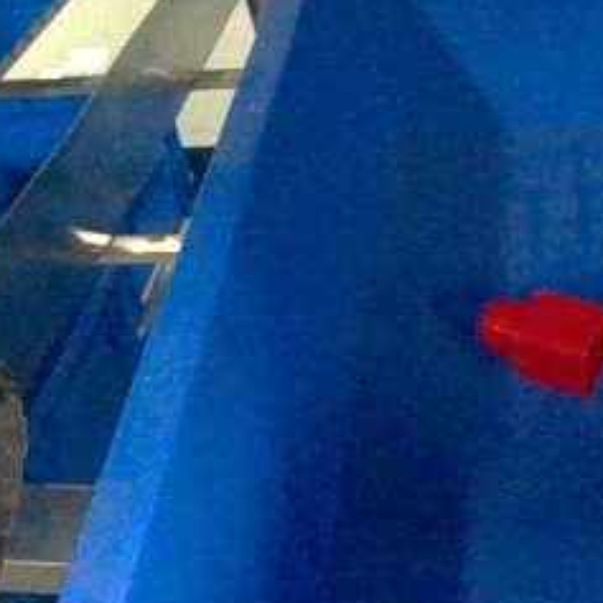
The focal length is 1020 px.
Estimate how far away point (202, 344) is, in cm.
29.9
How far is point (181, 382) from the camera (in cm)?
28.7
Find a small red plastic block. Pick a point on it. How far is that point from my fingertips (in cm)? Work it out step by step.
Where the fingertips would meet: at (441, 404), depth ~ 10.1 cm
Small red plastic block: at (553, 337), depth ~ 46.5 cm
Ahead = object depth - fingertip depth = 46.5 - 10.1 = 36.4 cm
Right of the fingertips ~ 8.3 cm
Down from the fingertips ~ 5.1 cm
Total distance = sqrt(ahead**2 + right**2 + down**2) = sqrt(36.4**2 + 8.3**2 + 5.1**2) = 37.7 cm
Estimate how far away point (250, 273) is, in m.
0.349
